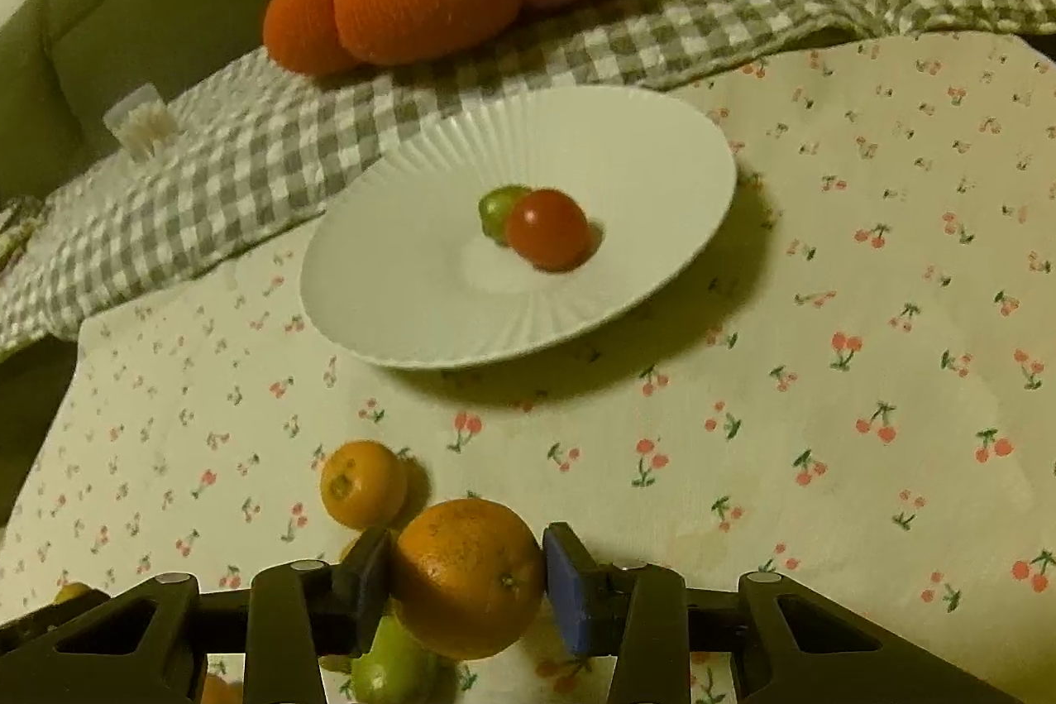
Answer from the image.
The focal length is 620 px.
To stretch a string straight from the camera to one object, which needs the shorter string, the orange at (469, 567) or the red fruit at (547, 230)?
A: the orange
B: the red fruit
A: the orange

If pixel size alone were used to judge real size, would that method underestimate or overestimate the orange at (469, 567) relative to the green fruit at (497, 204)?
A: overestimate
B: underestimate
A: overestimate

